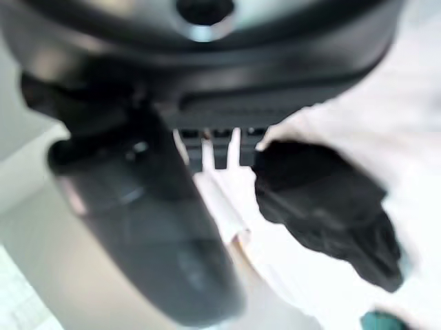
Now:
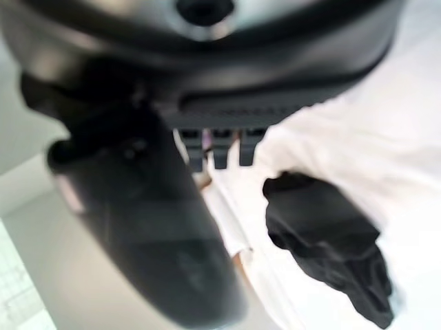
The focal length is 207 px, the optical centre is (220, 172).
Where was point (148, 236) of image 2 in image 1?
on the gripper
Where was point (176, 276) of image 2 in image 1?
on the gripper
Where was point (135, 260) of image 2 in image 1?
on the gripper
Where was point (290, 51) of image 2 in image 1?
on the gripper
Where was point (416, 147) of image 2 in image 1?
out of view
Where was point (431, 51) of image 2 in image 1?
out of view
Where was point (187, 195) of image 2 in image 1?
on the gripper
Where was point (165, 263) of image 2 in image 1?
on the gripper
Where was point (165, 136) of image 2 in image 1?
on the gripper
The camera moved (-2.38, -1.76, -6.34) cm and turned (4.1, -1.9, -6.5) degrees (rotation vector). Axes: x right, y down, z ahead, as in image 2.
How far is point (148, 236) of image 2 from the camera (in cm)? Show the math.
Match in image 1: it moves with the camera, so can't triangulate
Depth ≈ 6.2 cm
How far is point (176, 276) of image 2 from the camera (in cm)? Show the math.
Match in image 1: it moves with the camera, so can't triangulate
Depth ≈ 6.8 cm
